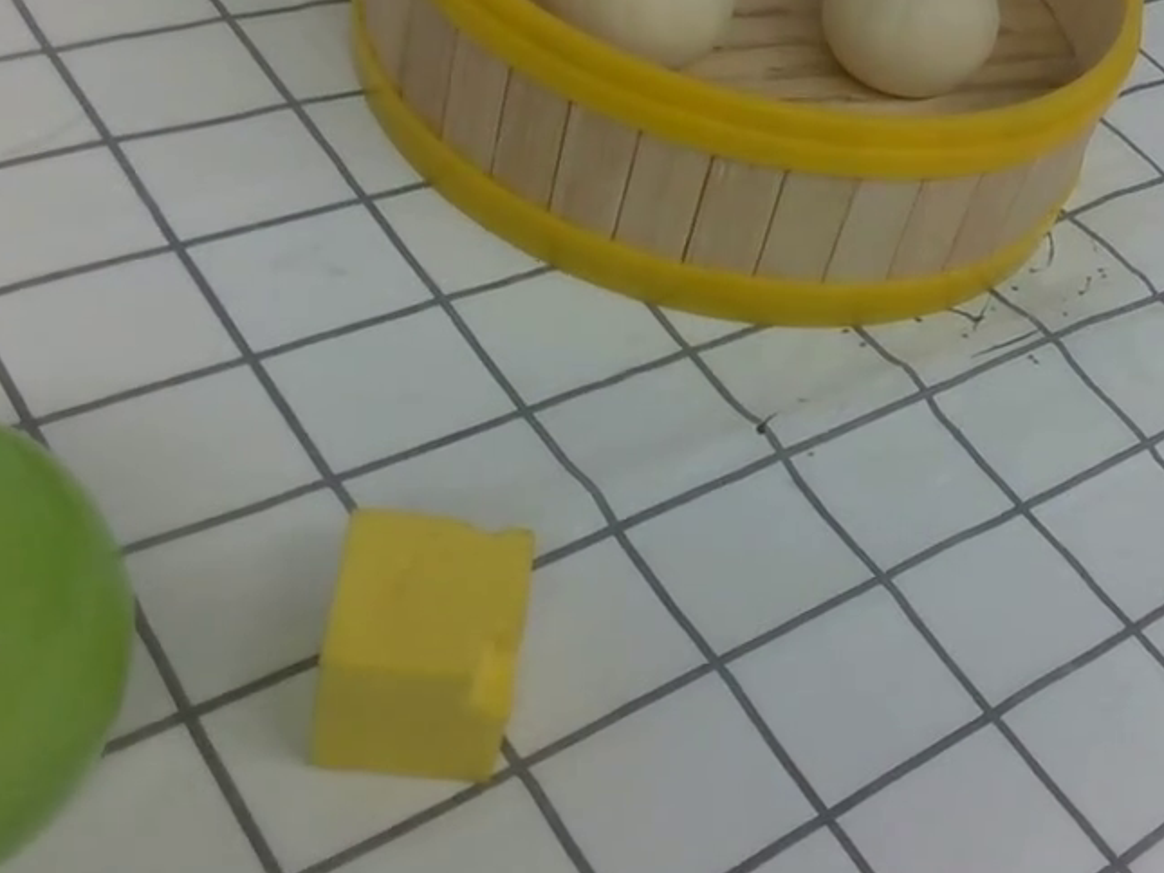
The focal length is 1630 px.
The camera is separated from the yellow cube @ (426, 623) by 29 cm.
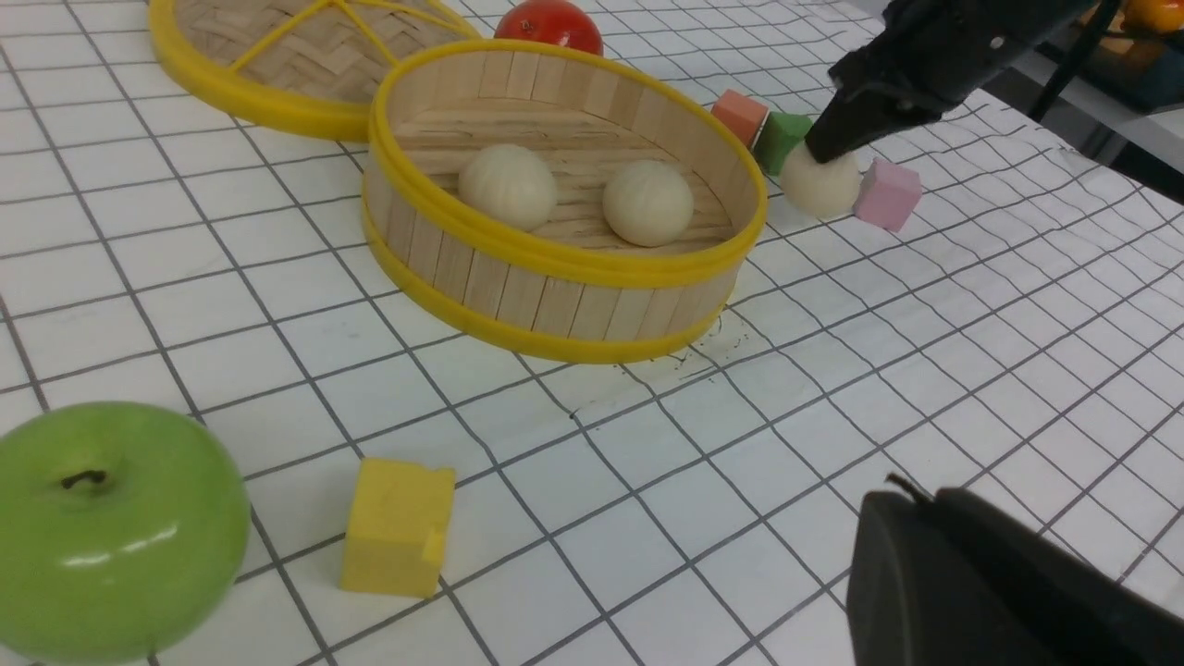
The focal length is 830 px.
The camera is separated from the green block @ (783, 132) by 61 cm.
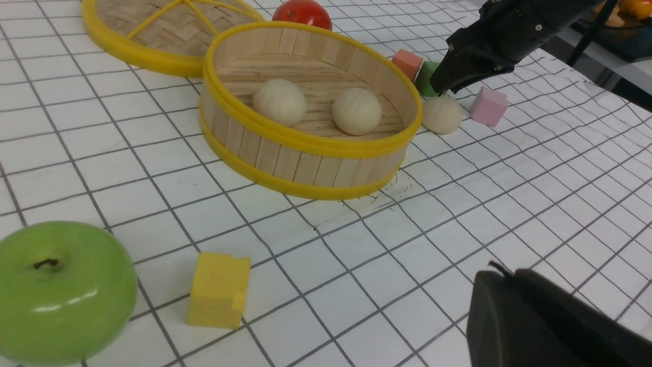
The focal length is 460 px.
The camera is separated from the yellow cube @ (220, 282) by 30 cm.
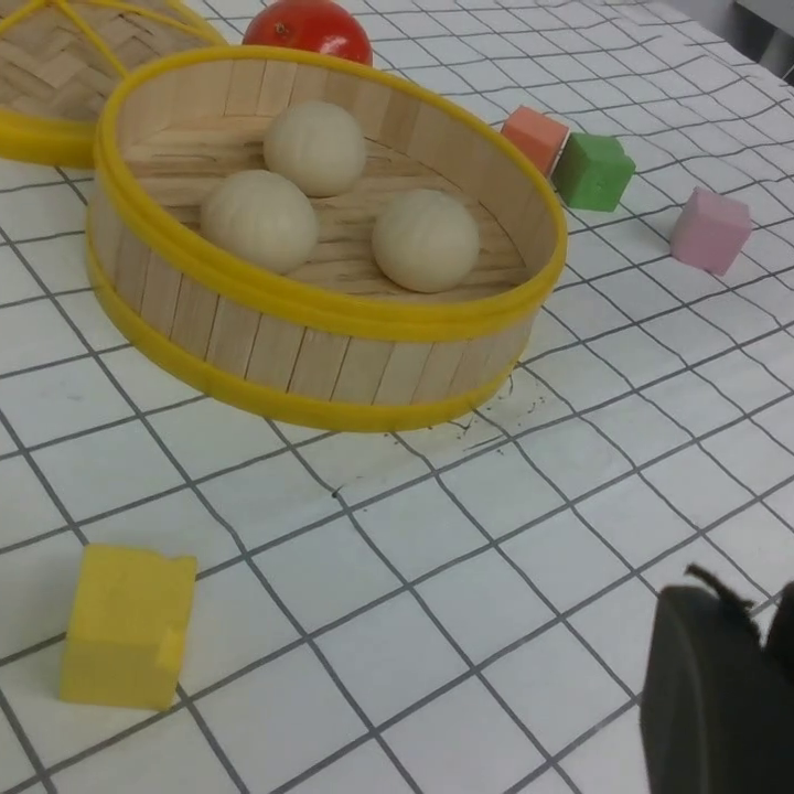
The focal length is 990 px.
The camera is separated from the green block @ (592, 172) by 62 cm.
